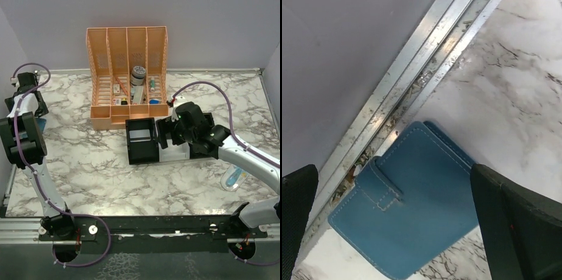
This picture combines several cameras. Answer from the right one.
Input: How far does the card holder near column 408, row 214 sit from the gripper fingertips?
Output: 4.1cm.
